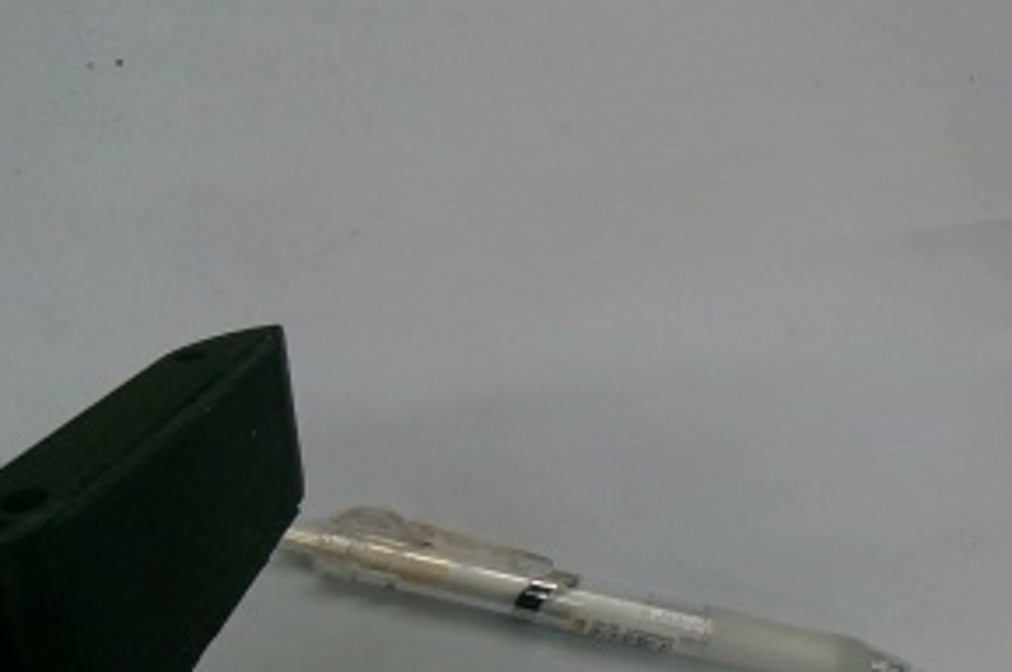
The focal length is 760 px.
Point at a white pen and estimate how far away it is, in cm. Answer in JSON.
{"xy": [376, 547], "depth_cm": 16.5}
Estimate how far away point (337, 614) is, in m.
0.159
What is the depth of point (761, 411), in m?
0.217
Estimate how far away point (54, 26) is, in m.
0.237
